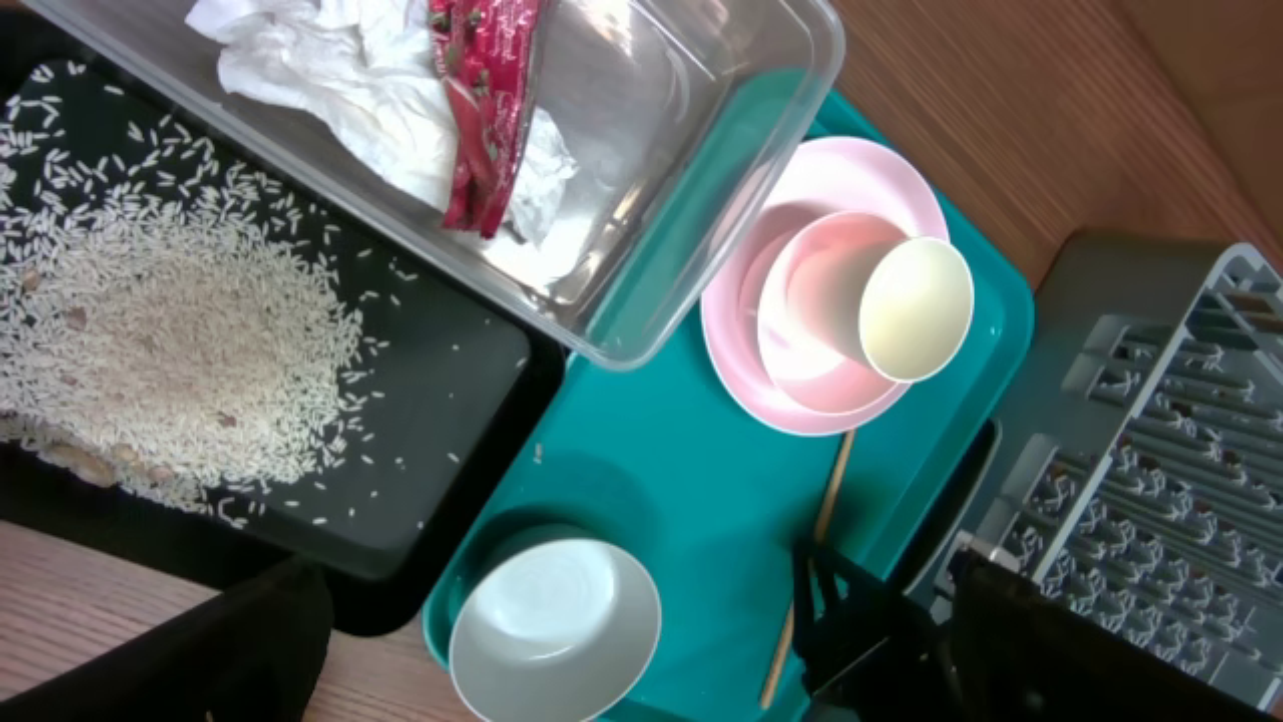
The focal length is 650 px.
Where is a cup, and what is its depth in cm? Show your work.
Position in the image: (879, 301)
Endpoints: (797, 268), (969, 328)
Apparent size = √((969 − 797)² + (328 − 268)²) = 182 px
True size ≈ 9.9 cm
Distance = focal length × true size ÷ apparent size = 650 × 9.9 ÷ 182 = 35.4 cm
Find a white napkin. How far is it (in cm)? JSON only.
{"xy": [327, 59], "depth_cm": 27.6}
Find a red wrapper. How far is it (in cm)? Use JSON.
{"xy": [484, 29], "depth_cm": 28.1}
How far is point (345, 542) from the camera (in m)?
0.357
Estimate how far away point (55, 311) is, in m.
0.288
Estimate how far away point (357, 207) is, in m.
0.266
